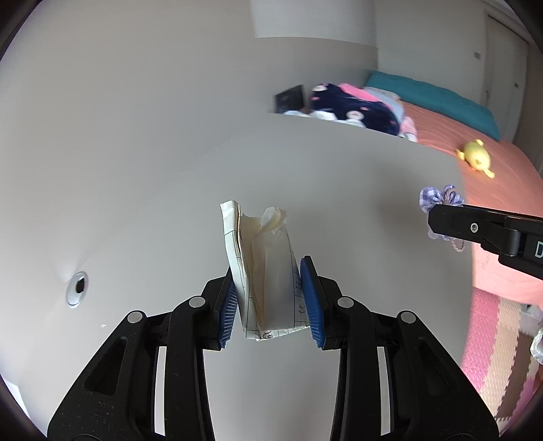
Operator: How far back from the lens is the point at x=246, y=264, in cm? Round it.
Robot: Somewhere near 10 cm.
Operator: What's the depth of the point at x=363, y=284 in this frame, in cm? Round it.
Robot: Roughly 18 cm from the viewpoint.
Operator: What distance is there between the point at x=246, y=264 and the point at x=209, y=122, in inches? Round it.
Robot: It's about 15 in.
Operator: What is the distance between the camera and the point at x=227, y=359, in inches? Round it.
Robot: The point at x=227, y=359 sits about 6 in away.
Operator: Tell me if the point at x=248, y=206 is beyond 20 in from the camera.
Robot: No
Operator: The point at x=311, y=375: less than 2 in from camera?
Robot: No
